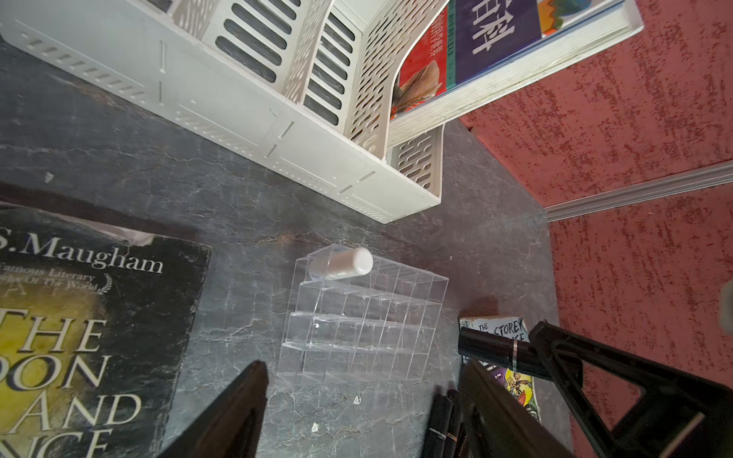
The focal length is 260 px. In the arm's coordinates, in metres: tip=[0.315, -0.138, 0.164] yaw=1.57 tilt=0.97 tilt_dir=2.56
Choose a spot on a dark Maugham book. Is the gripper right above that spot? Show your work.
Dark Maugham book: at (100, 287)
Going straight down, the gripper lands at: (245, 339)
Error right in the picture ≈ -0.090 m
Error up in the picture ≈ 0.034 m
Picture right, in the arm's axes = (cos(yaw), sin(yaw)) = (cos(1.57), sin(1.57)) = (0.001, 1.000)
Picture up, in the arm's axes = (-sin(yaw), cos(yaw)) = (-1.000, 0.001)
Move = error right × picture right + error up × picture up = -0.090 × (0.001, 1.000) + 0.034 × (-1.000, 0.001) = (-0.034, -0.090) m
Goal = tip + move = (0.315, -0.138) + (-0.034, -0.090) = (0.281, -0.228) m
Distance to move = √((-0.034)² + (-0.090)²) = 0.096 m
Lined up (within 0.02 m)? 0.096 ≥ 0.02, so no
